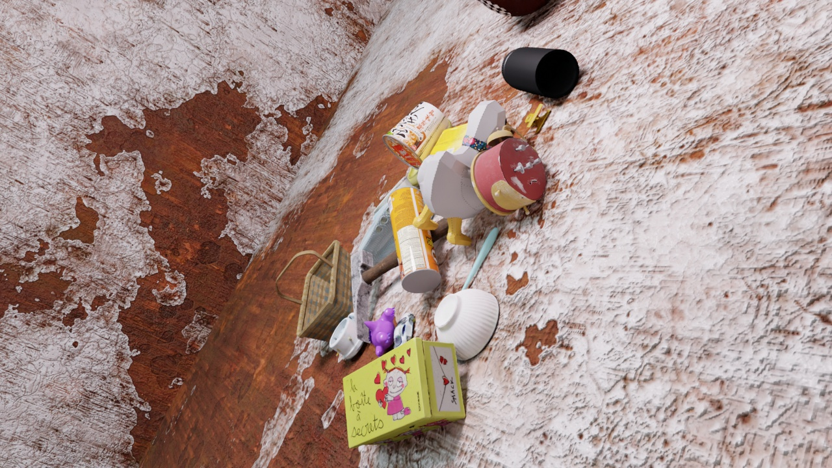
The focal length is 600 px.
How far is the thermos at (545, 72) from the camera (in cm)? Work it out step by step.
Edge pixels: (501, 66), (579, 76)
True size parallel to the image plane ~ 15.2 cm
Size in pixels = sqrt((579 - 501)**2 + (76 - 66)**2) = 79 px
Distance = focal length * true size / size in pixels = 600 * 15.2 / 79 = 115.4 cm
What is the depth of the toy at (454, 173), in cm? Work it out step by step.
Edge pixels: (490, 100), (455, 244)
True size parallel to the image plane ~ 26.9 cm
Size in pixels = sqrt((490 - 455)**2 + (244 - 100)**2) = 148 px
Distance = focal length * true size / size in pixels = 600 * 26.9 / 148 = 109.1 cm
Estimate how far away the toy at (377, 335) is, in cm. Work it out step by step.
Edge pixels: (383, 311), (383, 353)
True size parallel to the image plane ~ 8.2 cm
Size in pixels = 353 - 311 = 42 px
Distance = focal length * true size / size in pixels = 600 * 8.2 / 42 = 117.1 cm
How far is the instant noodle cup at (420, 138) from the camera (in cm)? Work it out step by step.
Edge pixels: (438, 109), (396, 157)
True size parallel to the image plane ~ 14.9 cm
Size in pixels = sqrt((438 - 396)**2 + (157 - 109)**2) = 64 px
Distance = focal length * true size / size in pixels = 600 * 14.9 / 64 = 139.7 cm
